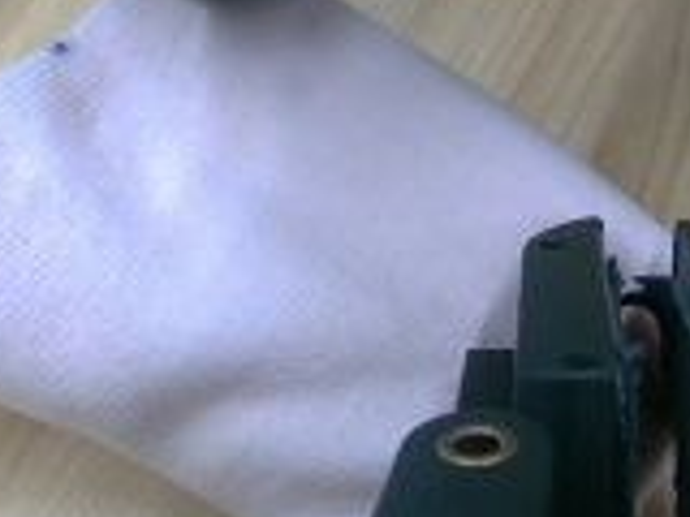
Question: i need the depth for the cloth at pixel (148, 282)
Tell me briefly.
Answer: 9.2 centimetres.

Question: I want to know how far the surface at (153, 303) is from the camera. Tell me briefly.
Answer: 9.2 centimetres.

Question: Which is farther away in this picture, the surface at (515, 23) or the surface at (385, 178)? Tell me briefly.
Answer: The surface at (515, 23), I'd say.

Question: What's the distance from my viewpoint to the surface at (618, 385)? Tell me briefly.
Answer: Roughly 7.1 centimetres.

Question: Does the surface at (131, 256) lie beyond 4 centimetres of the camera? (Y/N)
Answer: Y.

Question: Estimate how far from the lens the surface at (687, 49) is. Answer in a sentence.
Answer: Its depth is about 14.7 centimetres.

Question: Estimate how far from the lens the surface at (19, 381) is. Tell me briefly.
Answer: Approximately 9.2 centimetres.

